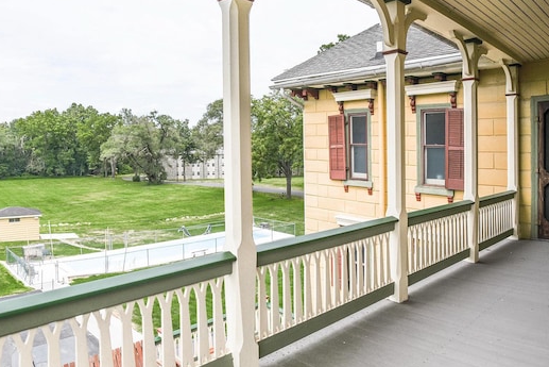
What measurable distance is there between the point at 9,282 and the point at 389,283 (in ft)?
10.1

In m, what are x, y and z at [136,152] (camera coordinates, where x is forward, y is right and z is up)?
(4.90, -1.65, 0.37)

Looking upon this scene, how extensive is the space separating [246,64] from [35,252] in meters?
2.66

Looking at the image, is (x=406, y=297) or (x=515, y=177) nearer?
(x=406, y=297)

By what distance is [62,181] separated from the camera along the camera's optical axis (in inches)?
141

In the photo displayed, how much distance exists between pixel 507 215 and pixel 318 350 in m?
4.61

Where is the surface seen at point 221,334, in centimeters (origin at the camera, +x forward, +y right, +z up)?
(239, -31, -88)

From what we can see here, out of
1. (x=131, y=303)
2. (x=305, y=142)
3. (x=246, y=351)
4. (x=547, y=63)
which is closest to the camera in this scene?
(x=131, y=303)

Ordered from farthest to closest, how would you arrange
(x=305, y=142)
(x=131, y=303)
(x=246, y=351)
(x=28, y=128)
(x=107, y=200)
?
1. (x=305, y=142)
2. (x=107, y=200)
3. (x=28, y=128)
4. (x=246, y=351)
5. (x=131, y=303)

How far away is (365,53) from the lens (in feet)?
25.4

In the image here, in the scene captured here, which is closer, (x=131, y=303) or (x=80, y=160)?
(x=131, y=303)

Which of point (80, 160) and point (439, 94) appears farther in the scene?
point (439, 94)

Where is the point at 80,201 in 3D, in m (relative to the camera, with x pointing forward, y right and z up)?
(4.13, -1.95, -0.18)

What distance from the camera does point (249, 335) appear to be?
7.99ft

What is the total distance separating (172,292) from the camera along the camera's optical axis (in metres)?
2.20

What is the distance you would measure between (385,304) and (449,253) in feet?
4.82

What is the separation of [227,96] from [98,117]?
2.37m

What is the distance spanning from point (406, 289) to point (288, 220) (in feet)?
17.6

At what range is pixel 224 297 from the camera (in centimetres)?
250

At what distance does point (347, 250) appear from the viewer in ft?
10.9

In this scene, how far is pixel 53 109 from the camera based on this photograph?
3.59m

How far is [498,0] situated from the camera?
11.8 feet

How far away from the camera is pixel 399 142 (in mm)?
3655
